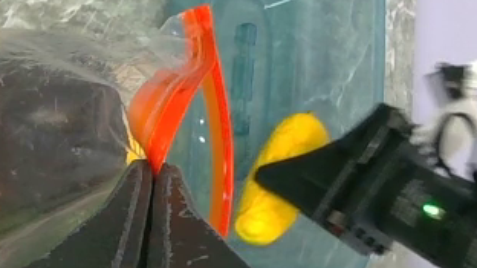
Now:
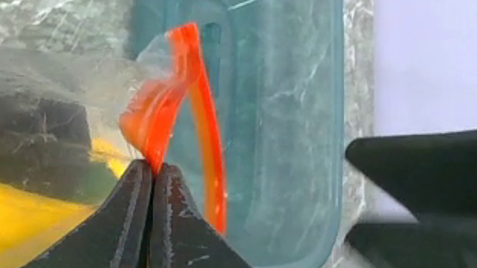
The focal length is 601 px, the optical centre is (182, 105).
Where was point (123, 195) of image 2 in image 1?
on the gripper
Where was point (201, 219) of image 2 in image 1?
on the gripper
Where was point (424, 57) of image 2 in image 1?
[467, 62]
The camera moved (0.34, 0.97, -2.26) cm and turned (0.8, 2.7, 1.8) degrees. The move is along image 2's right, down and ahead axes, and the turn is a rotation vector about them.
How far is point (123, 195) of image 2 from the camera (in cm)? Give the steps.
Match in image 1: it moves with the camera, so can't triangulate
Depth ≈ 11.8 cm
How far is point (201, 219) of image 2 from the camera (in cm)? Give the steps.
Match in image 1: it moves with the camera, so can't triangulate
Depth ≈ 10.5 cm
